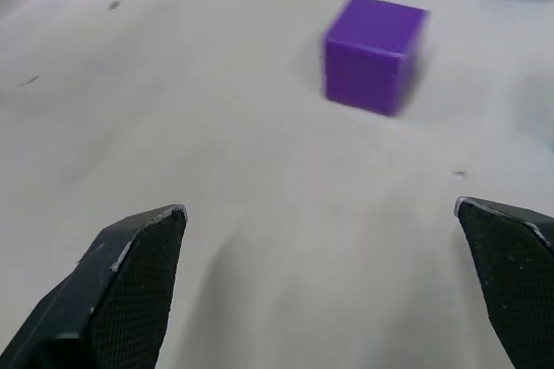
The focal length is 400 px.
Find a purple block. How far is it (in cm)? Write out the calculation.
Position in the image: (372, 40)
Opposite edges: (357, 106), (381, 1)
Apparent span = sqrt((381 - 357)^2 + (106 - 1)^2) = 108 px
Real span: about 3.9 cm
Depth = focal length * real span / apparent span = 400 * 3.9 / 108 = 14.4 cm
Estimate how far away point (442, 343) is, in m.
0.101
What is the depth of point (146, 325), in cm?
7.5
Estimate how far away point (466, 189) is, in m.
0.129
